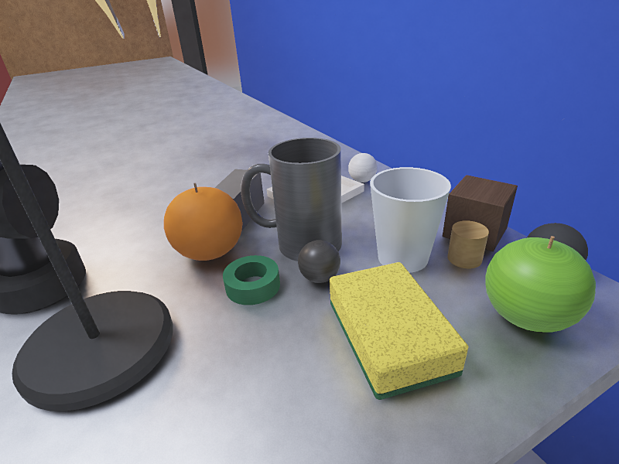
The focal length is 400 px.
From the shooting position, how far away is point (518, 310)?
0.309m

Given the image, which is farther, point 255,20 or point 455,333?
point 255,20

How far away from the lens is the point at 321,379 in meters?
0.306

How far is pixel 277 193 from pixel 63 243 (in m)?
0.239

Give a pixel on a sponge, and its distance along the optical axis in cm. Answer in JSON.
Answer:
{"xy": [395, 330], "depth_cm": 30.1}

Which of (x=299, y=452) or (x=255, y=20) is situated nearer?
(x=299, y=452)

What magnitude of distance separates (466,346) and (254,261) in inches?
8.48

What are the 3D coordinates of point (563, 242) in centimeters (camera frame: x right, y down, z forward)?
(23.0, 0.9, 35.9)

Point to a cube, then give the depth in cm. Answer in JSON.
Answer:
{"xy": [480, 206], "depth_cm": 41.6}

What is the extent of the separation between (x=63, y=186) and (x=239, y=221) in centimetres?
38.7

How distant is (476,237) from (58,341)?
388mm

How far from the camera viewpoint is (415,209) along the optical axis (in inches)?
14.06

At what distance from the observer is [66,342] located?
12.93 inches

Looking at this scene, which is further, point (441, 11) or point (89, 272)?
point (441, 11)

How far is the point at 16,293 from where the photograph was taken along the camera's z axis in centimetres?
37.0

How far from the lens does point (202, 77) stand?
1343mm

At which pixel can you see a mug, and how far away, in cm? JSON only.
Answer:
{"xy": [301, 193], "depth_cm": 38.9}

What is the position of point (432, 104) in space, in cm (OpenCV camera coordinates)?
(29.4, -30.5, 94.4)

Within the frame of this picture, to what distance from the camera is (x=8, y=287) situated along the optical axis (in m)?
0.369

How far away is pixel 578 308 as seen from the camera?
0.295m
